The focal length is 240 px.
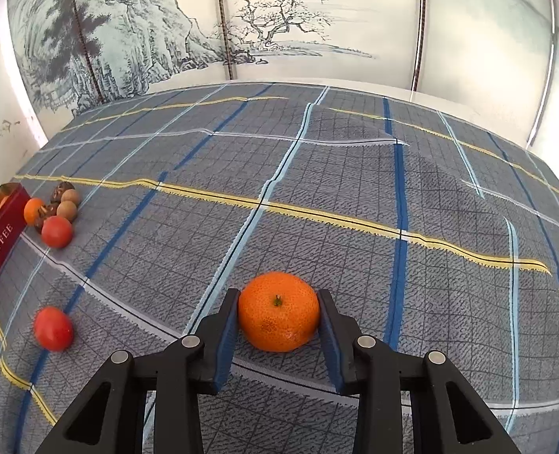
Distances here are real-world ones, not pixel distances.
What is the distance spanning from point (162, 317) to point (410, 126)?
0.350m

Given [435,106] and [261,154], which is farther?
[435,106]

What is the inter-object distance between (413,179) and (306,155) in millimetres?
104

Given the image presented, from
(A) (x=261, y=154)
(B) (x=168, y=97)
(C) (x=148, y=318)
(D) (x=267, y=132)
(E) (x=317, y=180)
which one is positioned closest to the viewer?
(C) (x=148, y=318)

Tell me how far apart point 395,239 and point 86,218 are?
28.0 cm

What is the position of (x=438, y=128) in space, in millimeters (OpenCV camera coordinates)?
(234, -146, 282)

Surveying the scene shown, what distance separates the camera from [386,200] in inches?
7.18

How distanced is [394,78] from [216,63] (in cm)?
48.0

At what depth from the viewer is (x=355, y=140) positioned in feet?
0.795

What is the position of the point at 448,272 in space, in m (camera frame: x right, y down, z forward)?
(0.114, 0.030, 0.134)

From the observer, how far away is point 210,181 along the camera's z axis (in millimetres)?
209

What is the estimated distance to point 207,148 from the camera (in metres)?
0.251

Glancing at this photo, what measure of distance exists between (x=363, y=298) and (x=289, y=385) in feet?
0.209

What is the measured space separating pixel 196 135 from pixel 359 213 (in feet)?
0.718

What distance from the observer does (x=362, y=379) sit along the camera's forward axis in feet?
0.206

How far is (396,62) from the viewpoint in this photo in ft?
1.494

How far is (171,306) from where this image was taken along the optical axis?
0.433 ft

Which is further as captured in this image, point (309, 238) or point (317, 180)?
point (317, 180)

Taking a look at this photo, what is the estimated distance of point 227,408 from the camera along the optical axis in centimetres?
9.3

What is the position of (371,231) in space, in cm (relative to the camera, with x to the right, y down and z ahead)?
(6.5, 0.3, 16.2)

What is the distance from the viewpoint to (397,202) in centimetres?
17.9

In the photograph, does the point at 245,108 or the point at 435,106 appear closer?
the point at 245,108

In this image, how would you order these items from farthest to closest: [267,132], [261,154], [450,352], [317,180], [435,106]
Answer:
[435,106]
[267,132]
[261,154]
[317,180]
[450,352]
